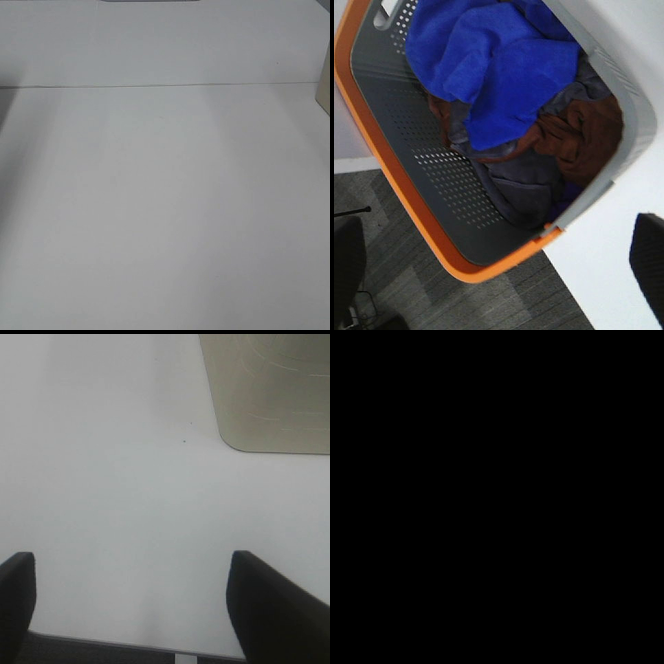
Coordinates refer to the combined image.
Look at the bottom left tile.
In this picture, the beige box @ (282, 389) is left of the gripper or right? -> Right.
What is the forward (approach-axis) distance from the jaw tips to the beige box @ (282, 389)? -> About 0.244 m.
